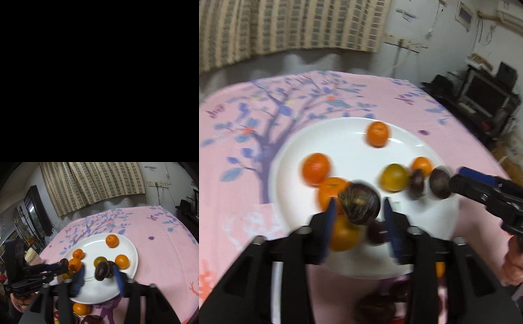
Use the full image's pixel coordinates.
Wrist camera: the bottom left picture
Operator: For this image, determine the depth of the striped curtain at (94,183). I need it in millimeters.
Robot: approx. 714 millimeters
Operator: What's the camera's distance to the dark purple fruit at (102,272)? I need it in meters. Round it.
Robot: approx. 0.12 meters
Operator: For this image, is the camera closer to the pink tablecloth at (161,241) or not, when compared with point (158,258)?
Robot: no
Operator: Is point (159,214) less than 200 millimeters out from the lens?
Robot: no
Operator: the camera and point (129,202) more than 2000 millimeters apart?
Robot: no
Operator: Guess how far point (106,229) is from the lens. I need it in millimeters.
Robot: approx. 390 millimeters
